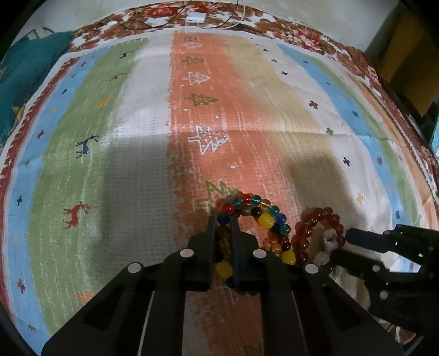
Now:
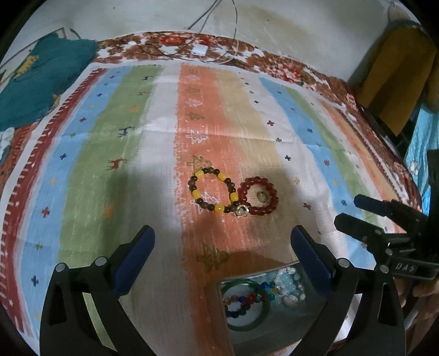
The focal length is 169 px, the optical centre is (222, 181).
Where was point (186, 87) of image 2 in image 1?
[183, 58]
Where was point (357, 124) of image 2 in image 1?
[383, 100]
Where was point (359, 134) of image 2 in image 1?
[388, 113]
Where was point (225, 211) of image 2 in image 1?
hidden
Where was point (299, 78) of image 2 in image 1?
[318, 47]
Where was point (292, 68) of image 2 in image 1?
[308, 35]
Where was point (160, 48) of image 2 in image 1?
[146, 21]
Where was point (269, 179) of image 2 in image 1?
[333, 208]
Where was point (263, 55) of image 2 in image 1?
[274, 20]
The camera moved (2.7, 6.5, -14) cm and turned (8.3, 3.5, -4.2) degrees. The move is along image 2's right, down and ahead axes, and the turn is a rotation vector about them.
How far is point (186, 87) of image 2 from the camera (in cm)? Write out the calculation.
In image 1: (183, 58)
Lens distortion: too large to triangulate
Depth by eye ≈ 42.1 cm
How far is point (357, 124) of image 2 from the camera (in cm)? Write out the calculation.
In image 1: (383, 100)
Lens distortion: too large to triangulate
Depth by eye ≈ 75.2 cm
